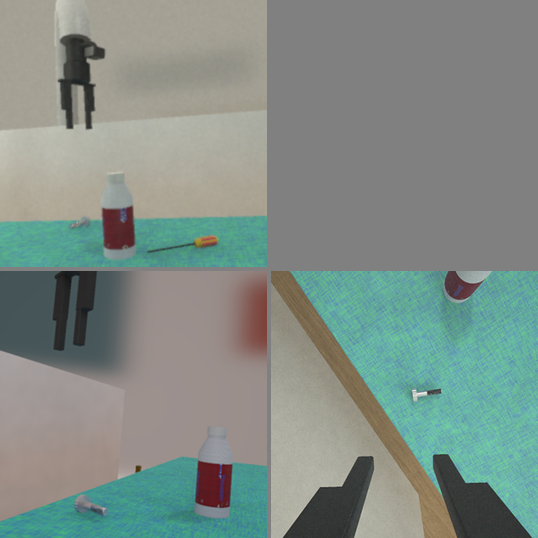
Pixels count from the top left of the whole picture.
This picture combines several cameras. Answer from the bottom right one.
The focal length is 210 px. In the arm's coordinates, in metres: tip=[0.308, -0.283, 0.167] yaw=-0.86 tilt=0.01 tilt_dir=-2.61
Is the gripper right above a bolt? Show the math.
Bolt: at (424, 393)
Spot straight below the gripper: (402, 411)
Offset right in the image ≈ 0.041 m
Offset up in the image ≈ 0.035 m
Image right, in the arm's axes = (cos(yaw), sin(yaw)) = (cos(-0.86), sin(-0.86)) = (0.652, -0.758)
Image up, in the arm's axes = (-sin(yaw), cos(yaw)) = (0.758, 0.652)
Move = offset right · image right + offset up · image up = 0.041 · (0.652, -0.758) + 0.035 · (0.758, 0.652) = (0.053, -0.008) m
Goal = tip + move = (0.308, -0.283) + (0.053, -0.008) = (0.361, -0.291) m
Length of the move = √(0.053² + (-0.008)²) = 0.054 m
Lined up (within 0.02 m)? 0.054 ≥ 0.02, so no
